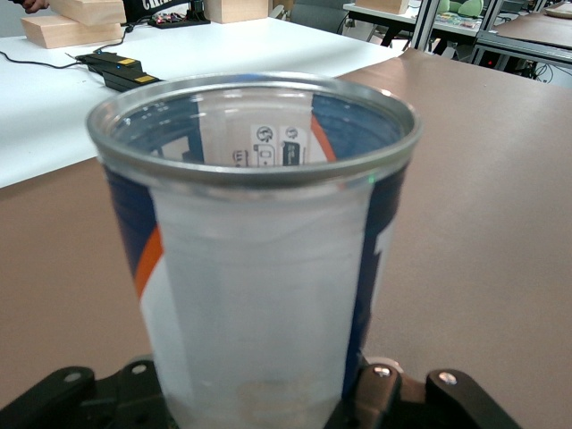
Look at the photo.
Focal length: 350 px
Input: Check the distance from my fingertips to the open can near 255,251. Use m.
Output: 0.107 m
